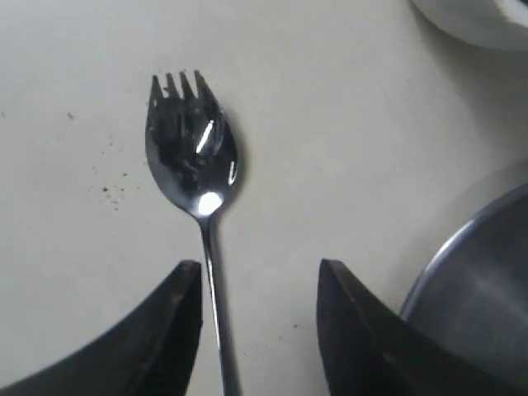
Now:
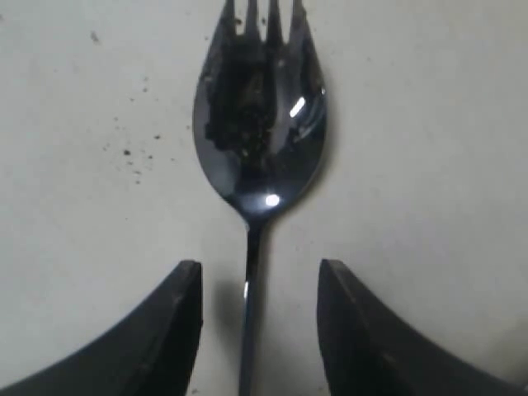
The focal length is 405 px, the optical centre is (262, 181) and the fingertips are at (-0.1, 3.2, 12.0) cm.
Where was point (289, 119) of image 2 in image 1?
[211, 144]
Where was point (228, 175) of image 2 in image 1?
[180, 191]
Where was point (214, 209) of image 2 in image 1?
[174, 218]
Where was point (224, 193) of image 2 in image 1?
[179, 204]
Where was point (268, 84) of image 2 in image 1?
[192, 124]
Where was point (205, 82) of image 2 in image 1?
[150, 131]
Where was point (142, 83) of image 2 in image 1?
[108, 140]
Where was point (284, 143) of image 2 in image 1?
[211, 161]
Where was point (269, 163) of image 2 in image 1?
[204, 176]
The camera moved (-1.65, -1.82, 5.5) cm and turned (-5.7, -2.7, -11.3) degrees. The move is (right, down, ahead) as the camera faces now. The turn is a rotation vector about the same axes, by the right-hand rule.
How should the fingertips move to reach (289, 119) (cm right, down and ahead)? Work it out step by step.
Same point in image 1: (211, 144)
Lens distortion: small
With the camera's turn undone = (211, 144) rotated by (5.7, 2.7, 11.3) degrees = (242, 96)
Parallax in x = 242 - 289 = -47 px
Pixels from centre = 242 - 262 = -20 px
Depth = (focal length · move right - pixels from centre · move ahead) / parallax = (405 · (-1.65) - (-20) · 5.5) / (-47) = (-668.25 - (-110)) / (-47) = -558.25 / (-47) = 11.9 cm
Right of the camera = (x - centre x) · depth / focal length = (289 - 262) · 11.9 / 405 = 0.8 cm
Down from the camera = (y - centre y) · depth / focal length = (119 - 181) · 11.9 / 405 = -1.8 cm
Offset = (right, down, depth) - fingertips = (0.8, -1.8, 11.9) - (-0.1, 3.2, 12.0) = (0.9, -5.0, -0.1) cm
Between the fingers? no
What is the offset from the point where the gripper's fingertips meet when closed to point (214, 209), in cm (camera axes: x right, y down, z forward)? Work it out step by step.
Same point in image 1: (174, 218)
Lens distortion: small
With the camera's turn undone = (174, 218) rotated by (5.7, 2.7, 11.3) degrees = (192, 162)
Parallax in y = 162 - 209 = -47 px
Pixels from centre = 162 - 181 = -19 px
Depth = (focal length · move down - pixels from centre · move ahead) / parallax = (405 · (-1.82) - (-19) · 5.5) / (-47) = (-737.1 - (-104.5)) / (-47) = -632.6 / (-47) = 13.5 cm
Right of the camera = (x - centre x) · depth / focal length = (214 - 262) · 13.5 / 405 = -1.6 cm
Down from the camera = (y - centre y) · depth / focal length = (209 - 181) · 13.5 / 405 = 0.9 cm
Offset = (right, down, depth) - fingertips = (-1.6, 0.9, 13.5) - (-0.1, 3.2, 12.0) = (-1.5, -2.3, 1.5) cm
Between the fingers? no
